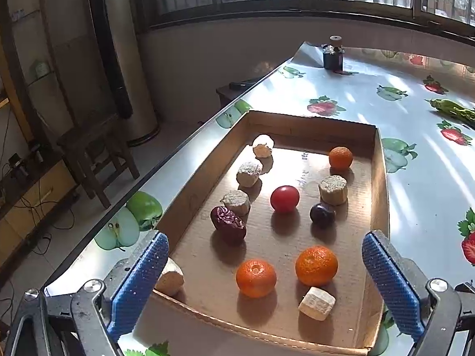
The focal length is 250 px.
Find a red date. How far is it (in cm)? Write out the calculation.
Location: (226, 221)
Endpoints: (213, 208), (242, 241)
Size in the image = sqrt((242 - 213)**2 + (241 - 208)**2) = 44 px
True size ~ 4.3 cm
Depth = focal length * true size / size in the image = 250 * 4.3 / 44 = 24.4 cm
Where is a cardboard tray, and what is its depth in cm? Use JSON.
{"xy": [210, 295], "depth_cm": 19.6}
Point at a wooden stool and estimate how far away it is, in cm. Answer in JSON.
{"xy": [104, 127], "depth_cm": 123.3}
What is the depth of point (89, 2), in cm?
111.1
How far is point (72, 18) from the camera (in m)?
1.12
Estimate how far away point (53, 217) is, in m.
1.17
